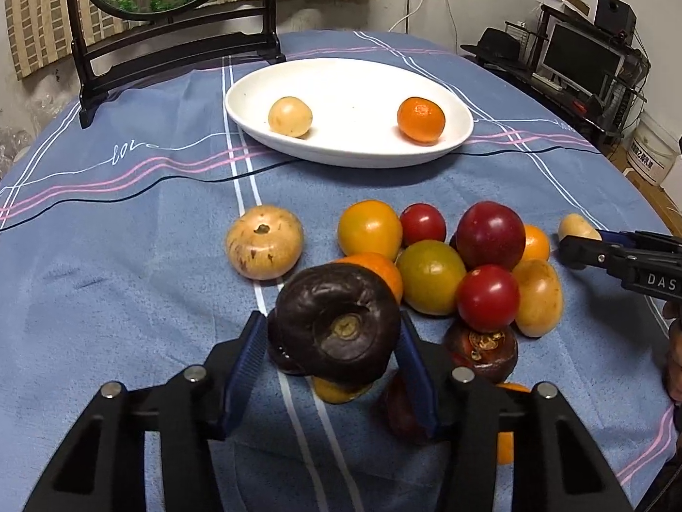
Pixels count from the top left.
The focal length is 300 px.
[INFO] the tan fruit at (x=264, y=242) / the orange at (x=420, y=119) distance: 17.9 centimetres
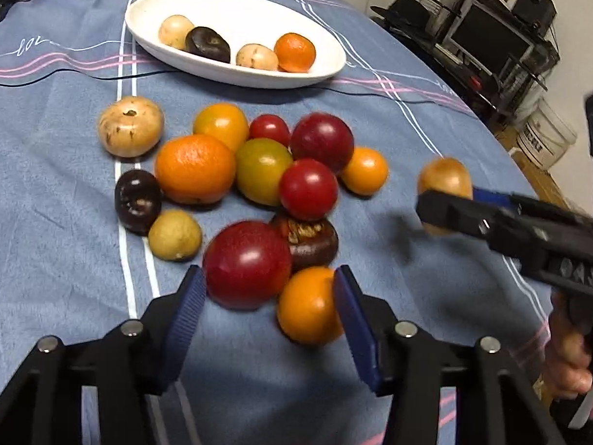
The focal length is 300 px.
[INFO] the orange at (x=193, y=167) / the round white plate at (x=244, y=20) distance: 30.9 centimetres
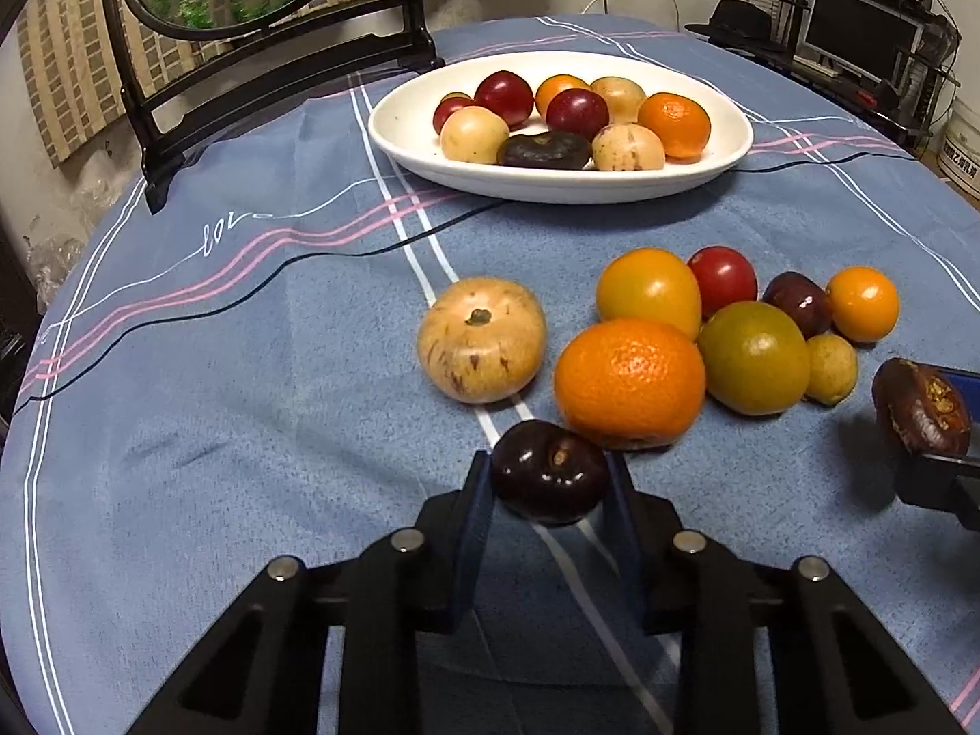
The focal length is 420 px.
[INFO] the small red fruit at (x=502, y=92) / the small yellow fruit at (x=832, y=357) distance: 24.1 centimetres
